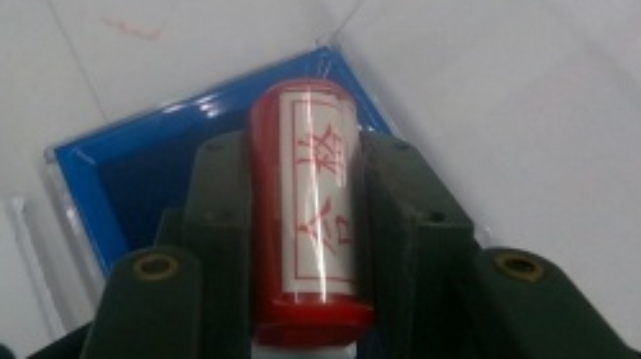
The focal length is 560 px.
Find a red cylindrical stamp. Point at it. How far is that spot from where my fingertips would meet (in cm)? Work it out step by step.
Where the fingertips would meet: at (296, 180), depth ≈ 11.2 cm
Red cylindrical stamp: at (311, 308), depth ≈ 7.9 cm
Forward = object depth - fingertip depth = 7.9 - 11.2 = -3.3 cm
Right of the fingertips ≈ 0.0 cm
Down from the fingertips ≈ 1.6 cm
Straight-line distance = sqrt(forward^2 + right^2 + down^2) = sqrt((-3.3)^2 + 0.0^2 + 1.6^2) = 3.7 cm
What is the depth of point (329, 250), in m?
0.083
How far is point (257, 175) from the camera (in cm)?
9.2
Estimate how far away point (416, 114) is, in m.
0.175
